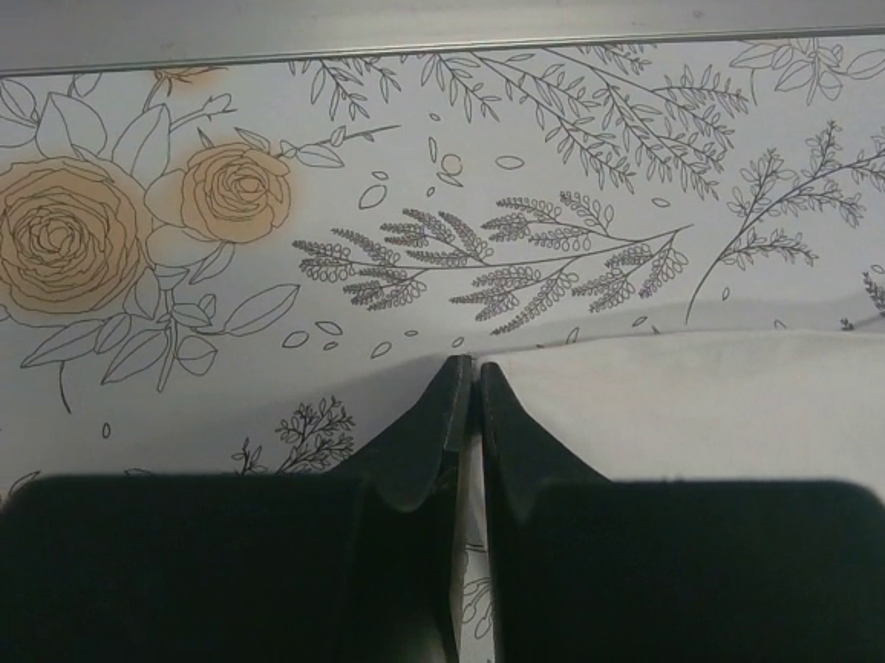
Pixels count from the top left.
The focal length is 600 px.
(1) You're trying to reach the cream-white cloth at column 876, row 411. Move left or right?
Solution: Right
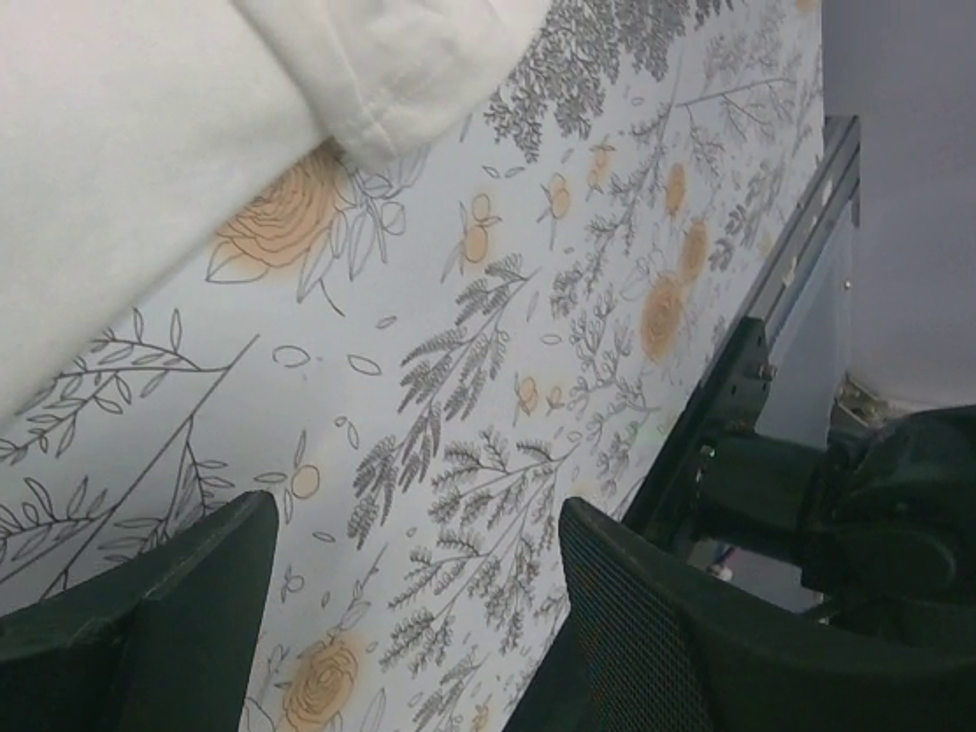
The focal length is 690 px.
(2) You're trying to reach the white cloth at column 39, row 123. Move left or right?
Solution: Left
